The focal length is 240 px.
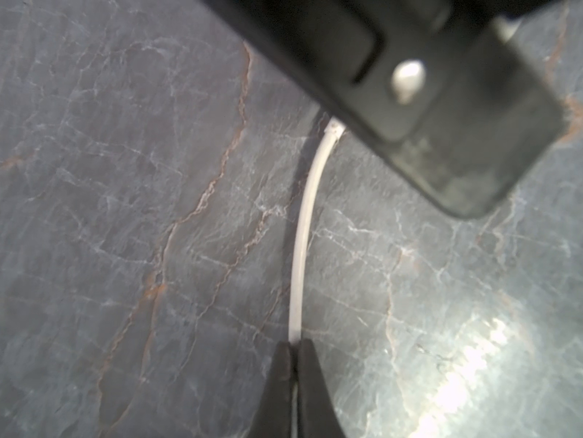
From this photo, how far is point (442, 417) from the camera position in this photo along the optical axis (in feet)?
0.31

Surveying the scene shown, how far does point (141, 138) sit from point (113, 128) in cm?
1.4

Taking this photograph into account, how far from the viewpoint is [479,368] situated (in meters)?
0.09

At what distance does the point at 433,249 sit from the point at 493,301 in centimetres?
2.8

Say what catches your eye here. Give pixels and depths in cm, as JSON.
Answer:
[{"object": "grey marbled table", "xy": [87, 190], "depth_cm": 10.6}]

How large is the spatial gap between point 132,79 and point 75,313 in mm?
98

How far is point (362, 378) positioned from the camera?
0.314ft

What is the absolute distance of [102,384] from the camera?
0.335 ft

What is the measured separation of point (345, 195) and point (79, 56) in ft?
0.43

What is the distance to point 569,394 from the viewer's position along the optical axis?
9.2 centimetres

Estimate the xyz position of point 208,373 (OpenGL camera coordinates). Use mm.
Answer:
(-33, -58, -99)

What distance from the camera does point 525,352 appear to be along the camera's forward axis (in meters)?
0.09

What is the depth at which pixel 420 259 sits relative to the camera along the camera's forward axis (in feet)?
0.32

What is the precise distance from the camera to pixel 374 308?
9.6 centimetres

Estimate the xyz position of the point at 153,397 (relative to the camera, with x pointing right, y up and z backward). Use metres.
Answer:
(-0.057, -0.069, -0.101)
